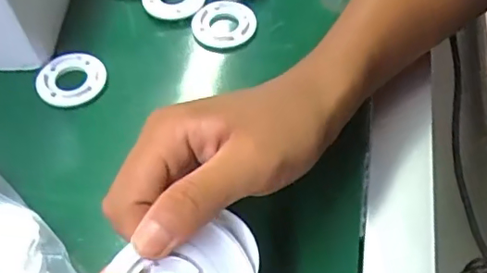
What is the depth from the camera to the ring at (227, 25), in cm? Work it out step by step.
Edge pixels: (190, 25), (257, 25)
True size across the view: about 4.6 cm
Size in the image = 257 - 190 = 67 px
Focal length: about 530 px
Depth = focal length * true size / size in the image = 530 * 4.6 / 67 = 36.4 cm
